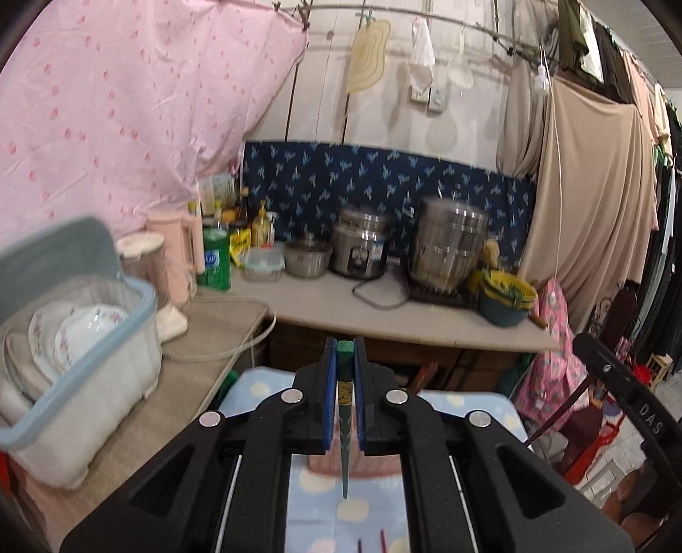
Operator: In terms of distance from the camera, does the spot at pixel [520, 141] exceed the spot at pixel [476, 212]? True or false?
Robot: true
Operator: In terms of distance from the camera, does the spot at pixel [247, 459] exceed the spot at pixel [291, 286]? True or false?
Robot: false
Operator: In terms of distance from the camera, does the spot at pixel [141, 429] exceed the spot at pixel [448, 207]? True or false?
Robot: false
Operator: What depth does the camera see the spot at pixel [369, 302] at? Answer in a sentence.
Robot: The range from the camera to the spot at pixel [369, 302] is 35.5 in.
